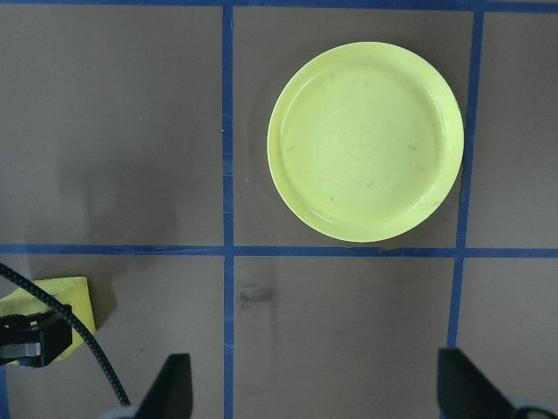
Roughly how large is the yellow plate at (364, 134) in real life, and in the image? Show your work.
Real span ≈ 18.8 cm
Edge pixels: (365, 42), (365, 241)
Span in the image = 241 - 42 = 199 px
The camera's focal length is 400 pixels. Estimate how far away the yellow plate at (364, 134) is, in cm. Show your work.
Distance from the camera = focal length × real span / span in the image = 400 × 18.8 / 199 = 37.8 cm
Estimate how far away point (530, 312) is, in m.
0.433
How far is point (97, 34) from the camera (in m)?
0.377
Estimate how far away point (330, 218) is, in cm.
40.5
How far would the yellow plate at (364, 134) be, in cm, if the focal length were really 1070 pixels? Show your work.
Distance from the camera = focal length × real span / span in the image = 1070 × 18.8 / 199 = 101.1 cm
